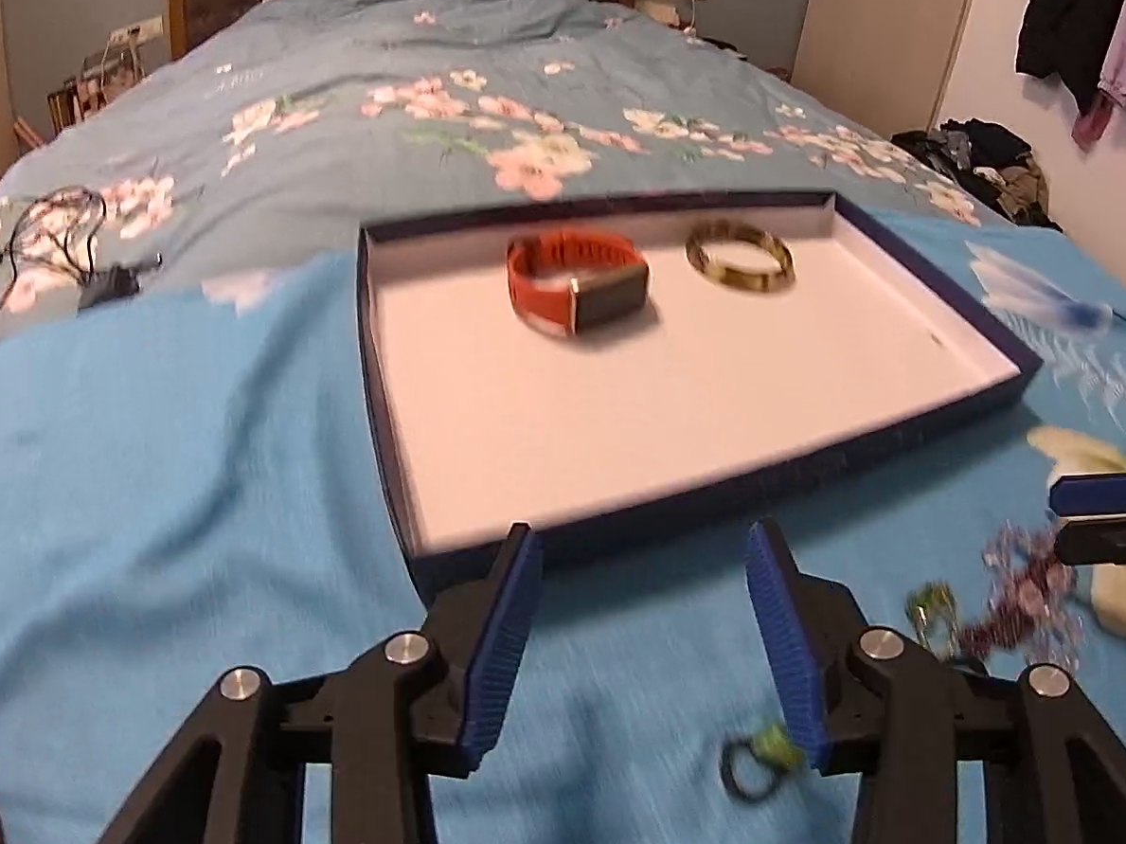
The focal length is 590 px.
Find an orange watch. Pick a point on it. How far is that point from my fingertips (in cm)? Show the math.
Where the fingertips would meet: pixel (641, 539), depth: about 13.1 cm
Orange watch: pixel (596, 299), depth: about 25.0 cm
Ahead = object depth - fingertip depth = 25.0 - 13.1 = 11.9 cm
Right of the fingertips: about -2.0 cm
Down from the fingertips: about -7.2 cm
Distance = sqrt(ahead^2 + right^2 + down^2) = sqrt(11.9^2 + (-2.0)^2 + (-7.2)^2) = 14.1 cm
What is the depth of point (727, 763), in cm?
13.2
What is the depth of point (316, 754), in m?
0.062
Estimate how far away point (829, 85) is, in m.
2.243
